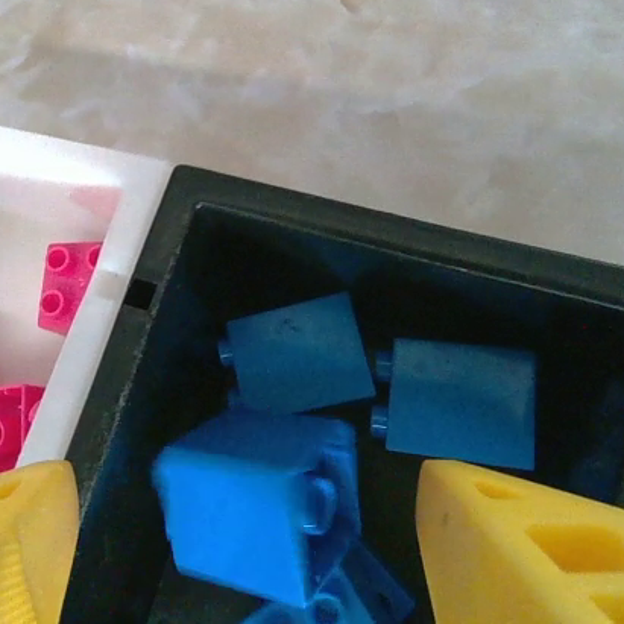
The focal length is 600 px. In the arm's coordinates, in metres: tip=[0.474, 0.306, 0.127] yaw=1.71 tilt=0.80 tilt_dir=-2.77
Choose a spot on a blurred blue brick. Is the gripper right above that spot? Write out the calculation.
Blurred blue brick: at (258, 503)
Where the gripper would land: (288, 484)
Error right in the picture: about -0.008 m
Error up in the picture: about -0.004 m
Picture right, in the arm's axes = (cos(yaw), sin(yaw)) = (cos(1.71), sin(1.71)) = (-0.139, 0.990)
Picture up, in the arm's axes = (-sin(yaw), cos(yaw)) = (-0.990, -0.139)
Move = error right * picture right + error up * picture up = -0.008 * (-0.139, 0.990) + (-0.004) * (-0.990, -0.139) = (0.005, -0.007) m
Target = tip + move = (0.474, 0.306) + (0.005, -0.007) = (0.479, 0.299) m
Distance to move = sqrt(0.005^2 + (-0.007)^2) = 0.009 m
Lined up (within 0.02 m)? 0.009 < 0.02, so yes
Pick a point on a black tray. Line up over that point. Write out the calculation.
Black tray: at (410, 252)
Where the gripper would land: (288, 484)
Error right in the picture: about 0.030 m
Error up in the picture: about 0.048 m
Picture right, in the arm's axes = (cos(yaw), sin(yaw)) = (cos(1.71), sin(1.71)) = (-0.139, 0.990)
Picture up, in the arm's axes = (-sin(yaw), cos(yaw)) = (-0.990, -0.139)
Move = error right * picture right + error up * picture up = 0.030 * (-0.139, 0.990) + 0.048 * (-0.990, -0.139) = (-0.052, 0.023) m
Target = tip + move = (0.474, 0.306) + (-0.052, 0.023) = (0.422, 0.329) m
Distance to move = sqrt((-0.052)^2 + 0.023^2) = 0.057 m
Already lined up (within 0.02 m)? 0.057 >= 0.02, so no
